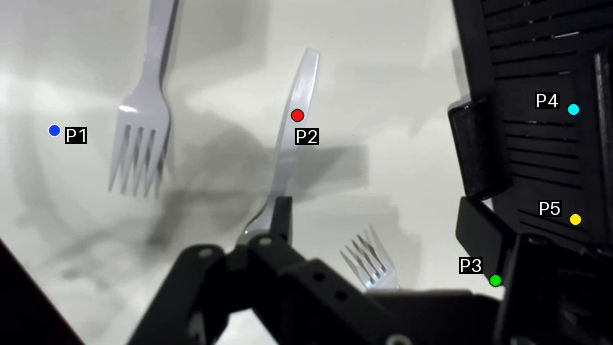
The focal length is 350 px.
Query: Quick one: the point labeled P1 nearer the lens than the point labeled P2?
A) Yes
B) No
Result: A)
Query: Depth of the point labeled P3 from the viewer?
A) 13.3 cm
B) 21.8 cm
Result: A)
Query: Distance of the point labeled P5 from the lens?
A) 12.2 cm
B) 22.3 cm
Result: B)
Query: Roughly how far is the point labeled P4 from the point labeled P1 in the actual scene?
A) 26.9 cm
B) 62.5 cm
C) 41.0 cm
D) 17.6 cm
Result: A)
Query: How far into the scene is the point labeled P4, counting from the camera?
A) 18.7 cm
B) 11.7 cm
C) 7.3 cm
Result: A)
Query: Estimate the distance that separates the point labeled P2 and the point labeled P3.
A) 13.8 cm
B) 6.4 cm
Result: A)
